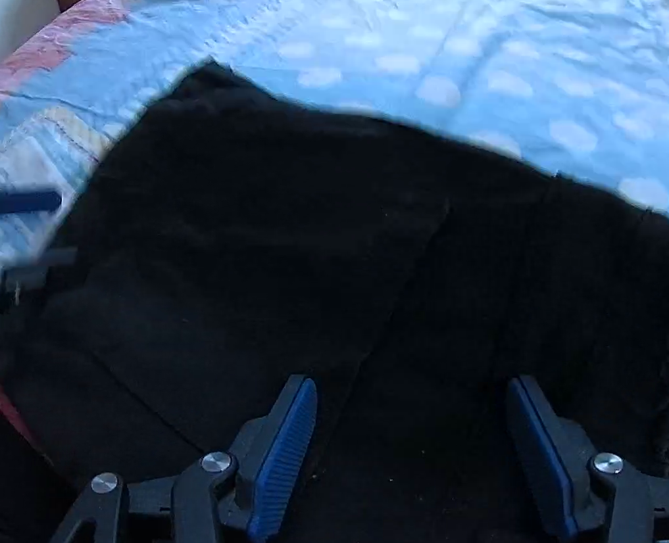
the pants seen at <404, 284> vs the point at <129, 69> nearer camera: The pants seen at <404, 284>.
camera depth of the point at <582, 313>: 10.5 centimeters.
nearer item, the point at <317, 509> vs the point at <430, 21>: The point at <317, 509>.
measured depth of the point at <245, 524>: 6.2 centimeters.
d(the point at <337, 463>, the point at <582, 313>): 8.5 centimeters.
